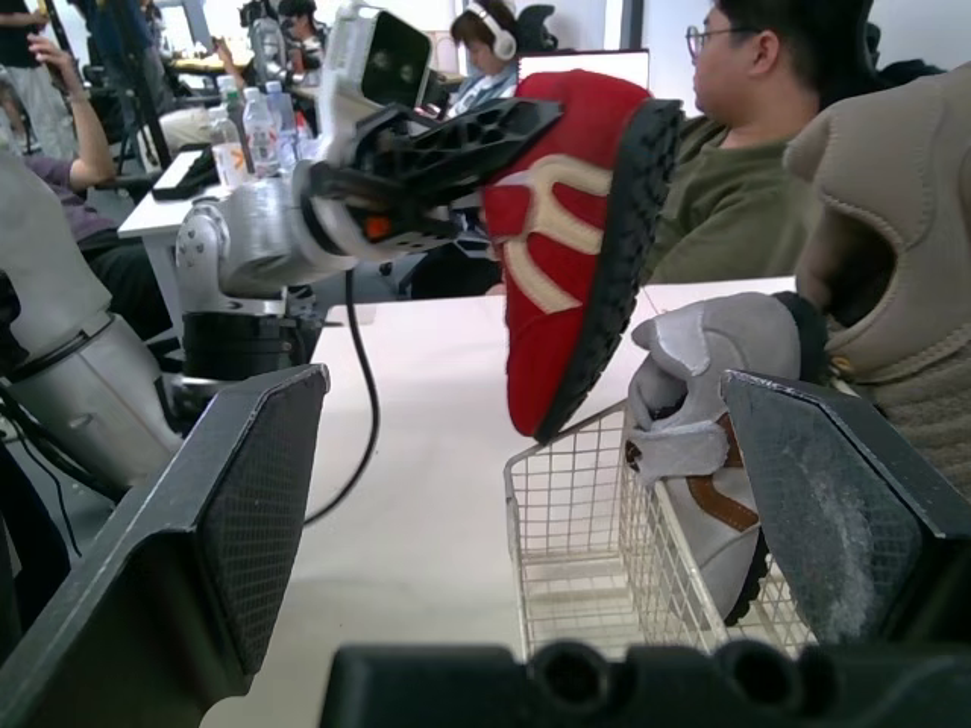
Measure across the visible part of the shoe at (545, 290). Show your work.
Physical size ≈ 12.5 cm
Edge pixels: (509, 414), (607, 77)
Size in the image = √((607 − 509)² + (414 − 77)²) = 351 px
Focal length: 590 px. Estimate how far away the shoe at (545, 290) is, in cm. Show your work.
Depth = focal length × physical size / size in the image = 590 × 12.5 / 351 = 21.0 cm
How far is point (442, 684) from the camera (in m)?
0.045
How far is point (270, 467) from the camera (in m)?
0.075
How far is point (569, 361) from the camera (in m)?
0.211
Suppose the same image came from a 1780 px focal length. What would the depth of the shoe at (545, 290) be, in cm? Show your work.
Depth = focal length × physical size / size in the image = 1780 × 12.5 / 351 = 63.4 cm
